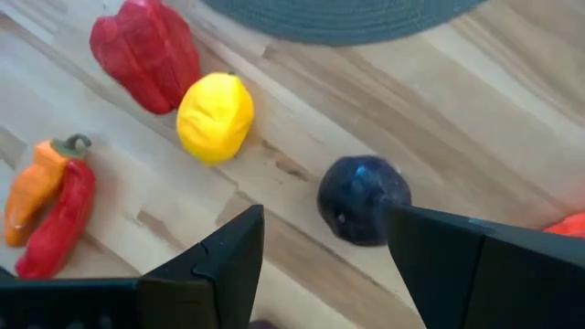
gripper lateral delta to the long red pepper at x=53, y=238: Left 9 inches
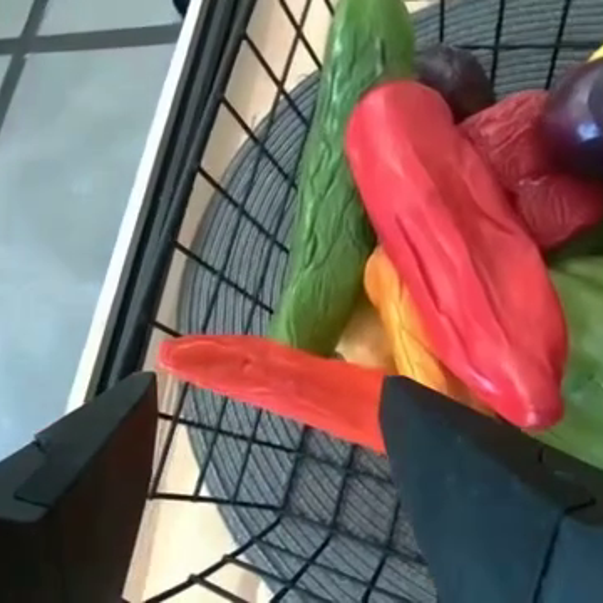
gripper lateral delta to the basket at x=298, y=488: Right 1 inch
